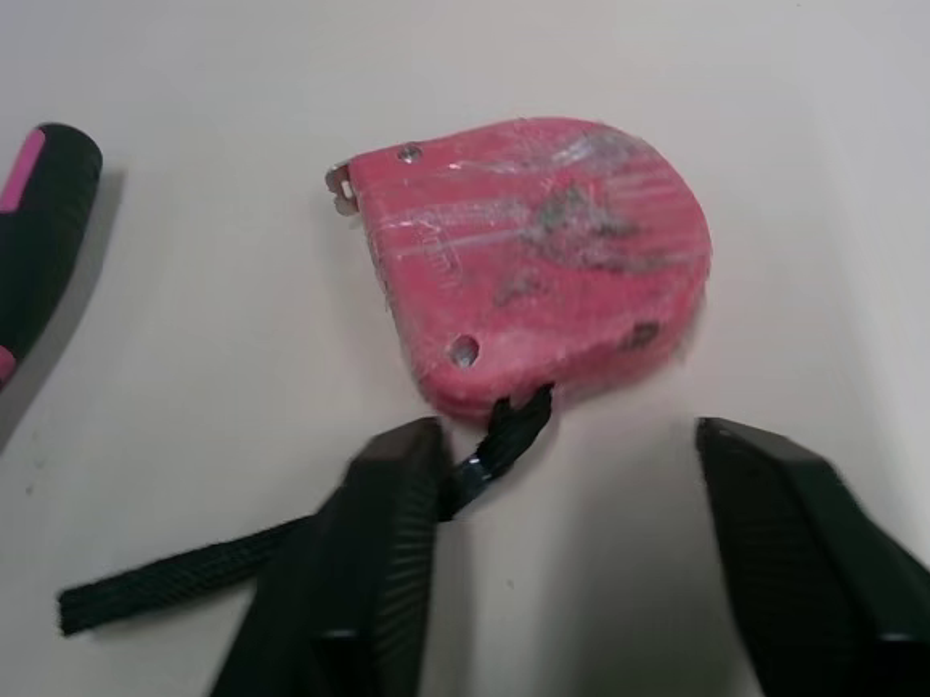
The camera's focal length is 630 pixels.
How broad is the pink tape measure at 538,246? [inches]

Close to 2.3 inches.

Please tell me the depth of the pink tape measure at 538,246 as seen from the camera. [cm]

It's roughly 10.8 centimeters from the lens.

